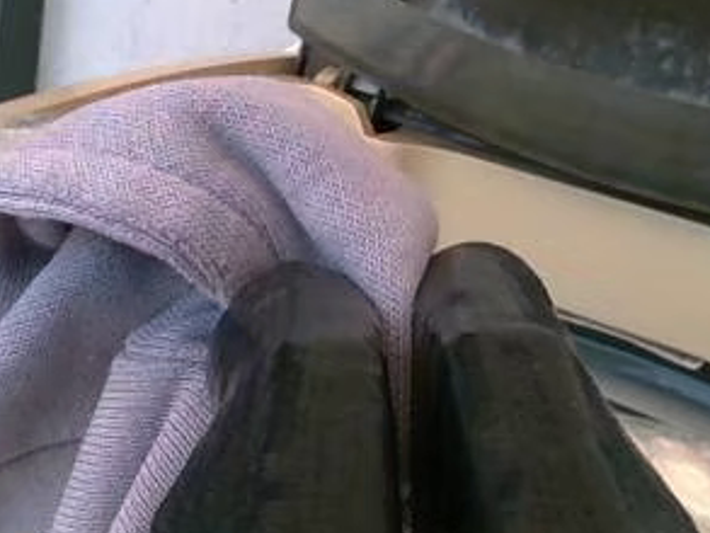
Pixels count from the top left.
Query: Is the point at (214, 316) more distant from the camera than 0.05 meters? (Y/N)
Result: Y
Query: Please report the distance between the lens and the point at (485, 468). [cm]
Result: 6.6 centimeters
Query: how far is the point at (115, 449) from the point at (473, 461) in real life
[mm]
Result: 44 millimeters
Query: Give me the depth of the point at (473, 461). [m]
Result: 0.068 meters
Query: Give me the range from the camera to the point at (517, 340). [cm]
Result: 7.8 centimeters
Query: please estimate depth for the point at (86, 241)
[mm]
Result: 99 millimeters
